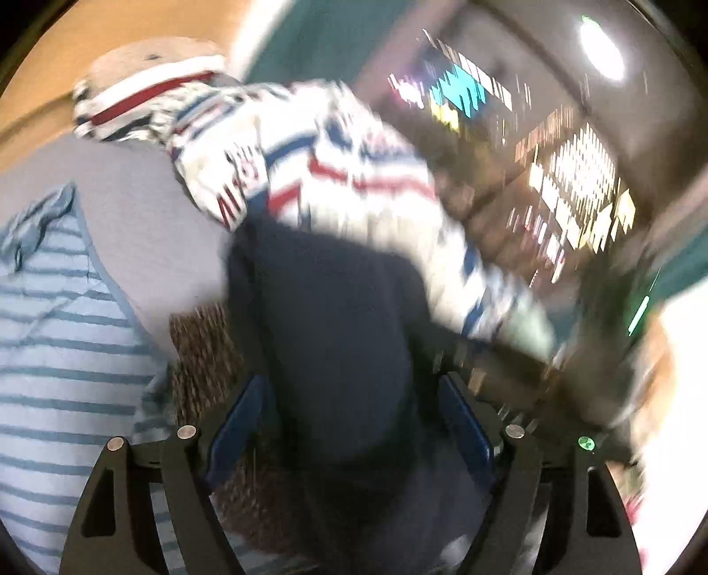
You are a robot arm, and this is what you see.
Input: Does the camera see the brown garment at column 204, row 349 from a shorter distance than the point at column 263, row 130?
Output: yep
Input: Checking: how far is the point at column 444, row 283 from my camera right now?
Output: The picture puts the point at column 444, row 283 at a depth of 39.2 cm.
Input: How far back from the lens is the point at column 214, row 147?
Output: Measured from the camera, the point at column 214, row 147 is 38.6 cm away.
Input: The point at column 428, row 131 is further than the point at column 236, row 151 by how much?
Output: The difference in camera distance, the point at column 428, row 131 minus the point at column 236, row 151, is 58.2 cm.
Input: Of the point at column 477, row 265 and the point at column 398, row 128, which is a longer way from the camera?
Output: Of the point at column 477, row 265 and the point at column 398, row 128, the one with the larger depth is the point at column 398, row 128.
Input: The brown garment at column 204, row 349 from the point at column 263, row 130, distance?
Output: Measured in 3D, the distance from the brown garment at column 204, row 349 to the point at column 263, row 130 is 41.6 cm.
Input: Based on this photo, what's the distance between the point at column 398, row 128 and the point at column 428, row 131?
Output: The direct distance between the point at column 398, row 128 and the point at column 428, row 131 works out to 13.7 cm.
